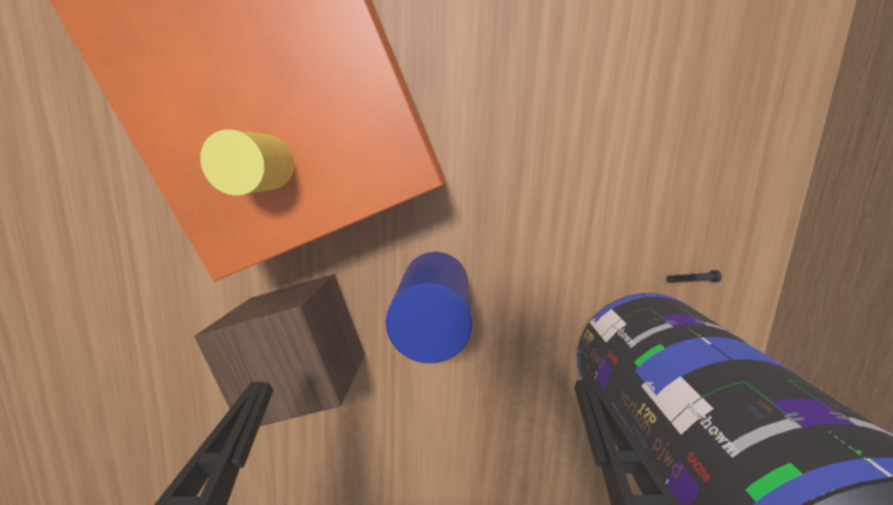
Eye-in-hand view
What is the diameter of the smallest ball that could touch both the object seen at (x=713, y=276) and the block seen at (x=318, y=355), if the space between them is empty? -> about 15.9 cm
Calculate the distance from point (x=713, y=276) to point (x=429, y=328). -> about 14.3 cm
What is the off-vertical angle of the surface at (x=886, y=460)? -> about 0 degrees
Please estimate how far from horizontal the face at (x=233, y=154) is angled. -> about 0 degrees
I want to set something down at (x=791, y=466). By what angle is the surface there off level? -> about 90 degrees
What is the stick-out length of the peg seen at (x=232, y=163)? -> about 2.2 cm
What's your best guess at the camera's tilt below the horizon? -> about 76 degrees
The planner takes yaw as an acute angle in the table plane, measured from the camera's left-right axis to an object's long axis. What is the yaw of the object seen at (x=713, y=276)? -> about 4 degrees
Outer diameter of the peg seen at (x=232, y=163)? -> about 1.9 cm
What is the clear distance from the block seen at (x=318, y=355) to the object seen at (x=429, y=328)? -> about 3.1 cm
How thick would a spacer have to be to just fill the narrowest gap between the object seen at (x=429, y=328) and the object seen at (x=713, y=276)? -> about 9.8 cm
